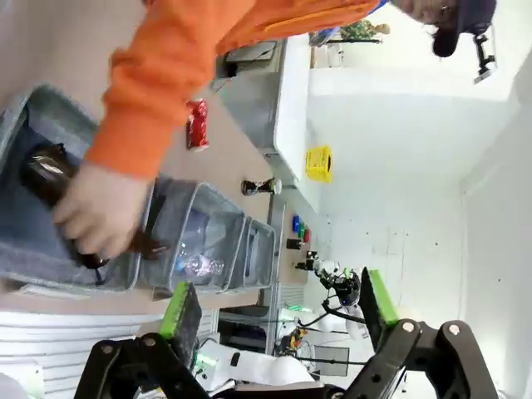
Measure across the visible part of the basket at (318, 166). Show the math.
Physical size ≈ 29.8 cm
Opposite edges: (318, 147), (318, 180)
Apparent size = 180 - 147 = 33 px
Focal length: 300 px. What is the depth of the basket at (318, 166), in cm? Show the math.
Distance from the camera = focal length * physical size / apparent size = 300 * 29.8 / 33 = 270.9 cm
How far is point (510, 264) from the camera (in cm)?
196.2
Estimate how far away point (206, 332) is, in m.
1.070
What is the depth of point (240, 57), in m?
2.587
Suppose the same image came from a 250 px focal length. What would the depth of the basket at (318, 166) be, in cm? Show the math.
Distance from the camera = focal length * physical size / apparent size = 250 * 29.8 / 33 = 225.8 cm
